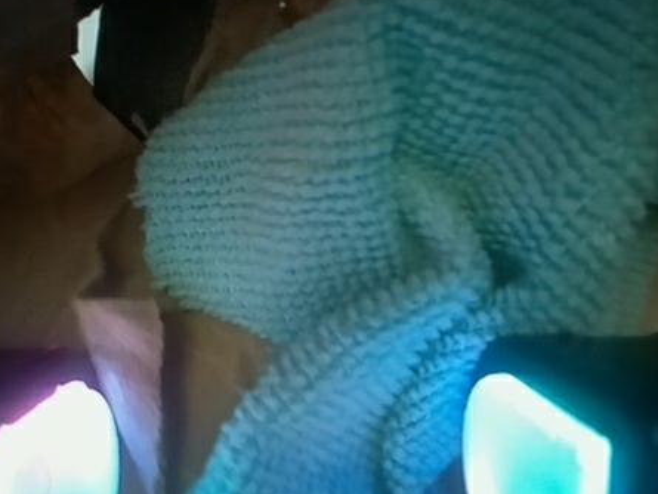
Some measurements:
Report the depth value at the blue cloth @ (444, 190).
2.3 inches
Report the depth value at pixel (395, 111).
2.2 inches
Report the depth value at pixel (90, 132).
3.4 inches
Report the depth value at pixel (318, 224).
2.4 inches
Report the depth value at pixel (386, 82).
2.1 inches
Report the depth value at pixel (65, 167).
3.4 inches
